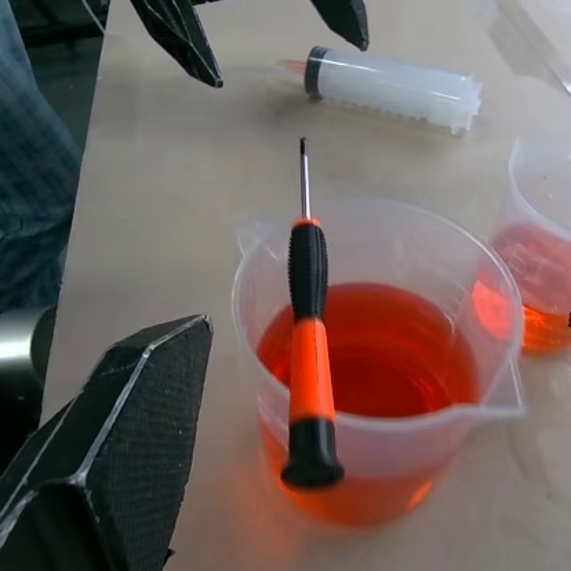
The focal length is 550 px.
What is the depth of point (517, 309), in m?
0.186
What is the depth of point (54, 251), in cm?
62.0
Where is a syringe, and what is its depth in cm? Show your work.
Location: (395, 83)
Edges: (375, 112), (387, 60)
Apparent size = √((387 - 375)² + (112 - 60)²) = 53 px
Real size ≈ 3.7 cm
Depth = focal length × real size / apparent size = 550 × 3.7 / 53 = 38.4 cm
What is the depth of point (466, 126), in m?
0.389
